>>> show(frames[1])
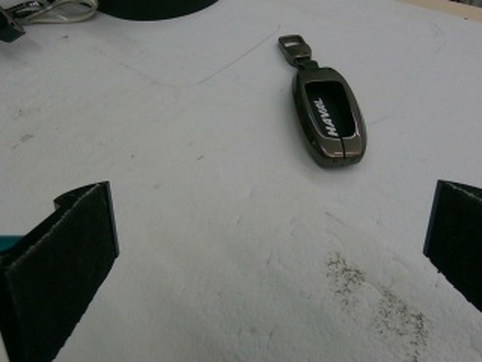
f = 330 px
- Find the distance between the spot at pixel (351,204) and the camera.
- about 18.0 cm
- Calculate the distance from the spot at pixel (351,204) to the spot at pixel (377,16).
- about 22.8 cm
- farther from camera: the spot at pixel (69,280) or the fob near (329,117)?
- the fob near (329,117)
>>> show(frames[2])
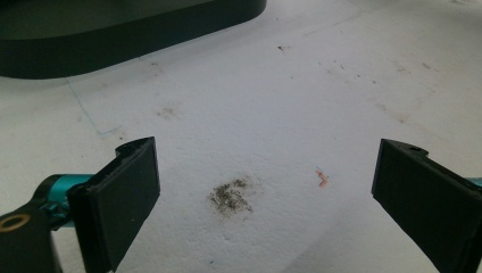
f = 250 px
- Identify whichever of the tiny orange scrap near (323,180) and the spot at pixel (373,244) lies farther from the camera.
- the tiny orange scrap near (323,180)
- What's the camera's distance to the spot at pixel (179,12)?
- about 20.1 cm
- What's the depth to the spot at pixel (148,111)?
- about 16.8 cm
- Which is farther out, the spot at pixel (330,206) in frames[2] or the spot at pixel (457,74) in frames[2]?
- the spot at pixel (457,74) in frames[2]
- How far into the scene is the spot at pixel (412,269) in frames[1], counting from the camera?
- about 15.5 cm
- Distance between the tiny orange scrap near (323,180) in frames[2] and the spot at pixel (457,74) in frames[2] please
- about 20.6 cm
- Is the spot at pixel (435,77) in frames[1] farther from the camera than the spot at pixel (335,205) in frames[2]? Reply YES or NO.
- YES
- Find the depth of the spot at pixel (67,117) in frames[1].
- about 23.7 cm
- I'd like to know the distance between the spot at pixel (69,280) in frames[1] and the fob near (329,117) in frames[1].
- about 17.6 cm
